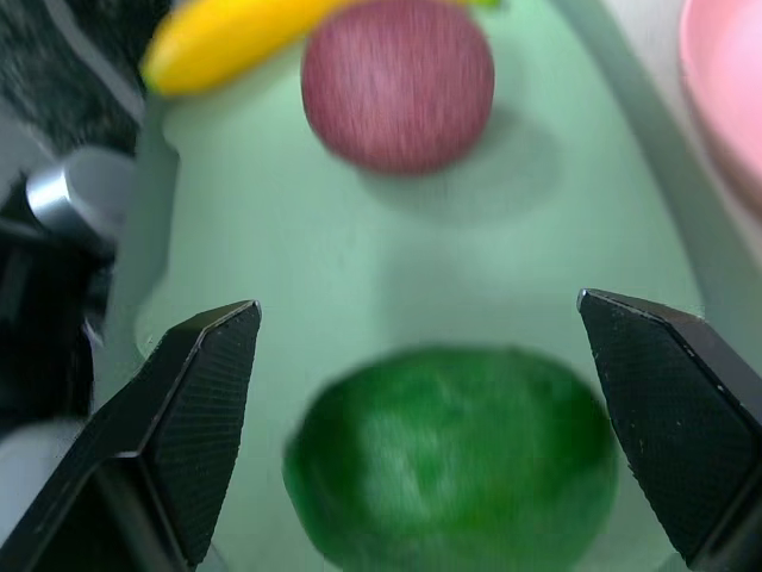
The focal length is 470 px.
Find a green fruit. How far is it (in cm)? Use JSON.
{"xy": [454, 459], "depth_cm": 8.4}
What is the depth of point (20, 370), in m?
0.29
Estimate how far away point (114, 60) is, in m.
0.76
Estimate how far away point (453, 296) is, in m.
0.15
